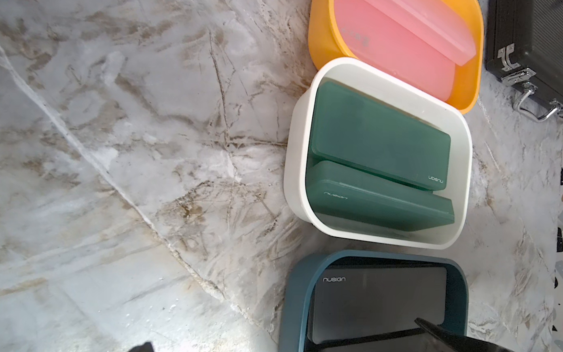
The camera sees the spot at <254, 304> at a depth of 0.28m.
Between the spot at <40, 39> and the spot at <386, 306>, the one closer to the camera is the spot at <40, 39>.
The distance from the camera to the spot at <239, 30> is 0.30m.
